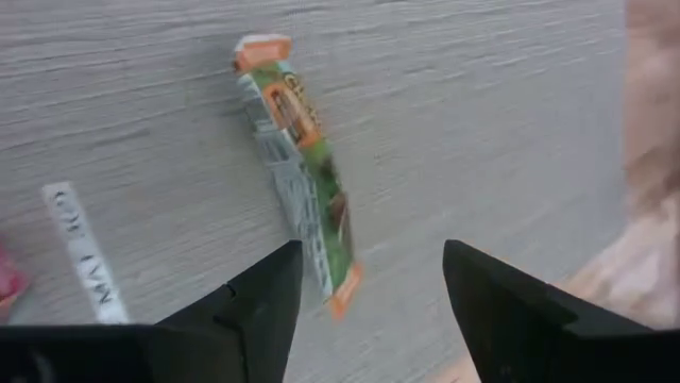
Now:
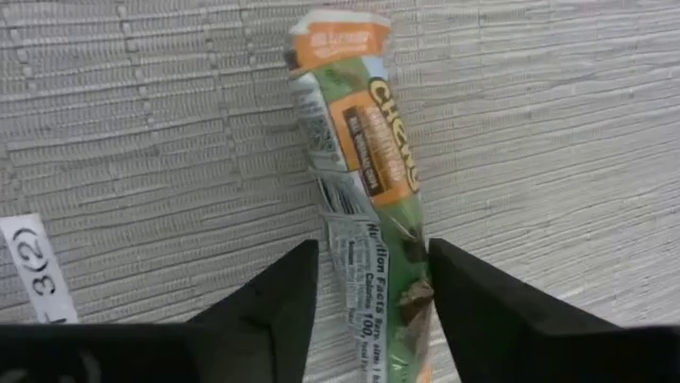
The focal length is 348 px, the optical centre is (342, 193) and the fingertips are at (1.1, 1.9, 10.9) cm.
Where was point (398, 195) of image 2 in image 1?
[313, 139]
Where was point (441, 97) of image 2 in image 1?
[332, 85]
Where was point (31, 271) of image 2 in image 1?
[66, 222]
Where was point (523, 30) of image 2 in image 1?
[379, 40]
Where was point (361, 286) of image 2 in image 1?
[302, 207]
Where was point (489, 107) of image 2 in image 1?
[364, 91]
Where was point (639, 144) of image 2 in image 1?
[473, 109]
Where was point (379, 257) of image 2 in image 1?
[310, 185]
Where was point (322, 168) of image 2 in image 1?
[263, 131]
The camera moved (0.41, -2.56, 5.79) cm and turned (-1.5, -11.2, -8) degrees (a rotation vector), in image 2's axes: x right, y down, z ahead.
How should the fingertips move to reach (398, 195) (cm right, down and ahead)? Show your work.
Same point in image 1: (313, 139)
Lens distortion: small
Without the rotation = (313, 139) rotated by (1.5, 11.2, 8) degrees = (390, 131)
Disparity in y = 131 - 195 = -64 px
Pixels from centre = 131 - 193 = -62 px
Depth = (focal length · move down - pixels from centre · move ahead) / disparity = (348 · (-2.56) - (-62) · 5.79) / (-64) = (-890.88 - (-358.98)) / (-64) = -531.9 / (-64) = 8.3 cm
Right of the camera = (x - centre x) · depth / focal length = (398 - 342) · 8.3 / 348 = 1.3 cm
Down from the camera = (y - centre y) · depth / focal length = (195 - 193) · 8.3 / 348 = 0.0 cm
From the fingertips = (right, down, depth) - fingertips = (1.3, 0.0, 8.3) - (1.1, 1.9, 10.9) = (0.2, -1.9, -2.6) cm
Between the fingers? no
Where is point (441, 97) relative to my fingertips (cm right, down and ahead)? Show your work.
Same point in image 1: (332, 85)
Lens distortion: small
Without the rotation = (332, 85) rotated by (1.5, 11.2, 8) degrees = (417, 77)
Disparity in x = 417 - 441 = -24 px
Pixels from centre = 417 - 342 = 75 px
Depth = (focal length · move right - pixels from centre · move ahead) / disparity = (348 · 0.41 - 75 · 5.79) / (-24) = (142.68 - 434.25) / (-24) = -291.57 / (-24) = 12.1 cm
Right of the camera = (x - centre x) · depth / focal length = (441 - 342) · 12.1 / 348 = 3.4 cm
Down from the camera = (y - centre y) · depth / focal length = (97 - 193) · 12.1 / 348 = -3.3 cm
From the fingertips = (right, down, depth) - fingertips = (3.4, -3.3, 12.1) - (1.1, 1.9, 10.9) = (2.3, -5.2, 1.2) cm
Between the fingers? no
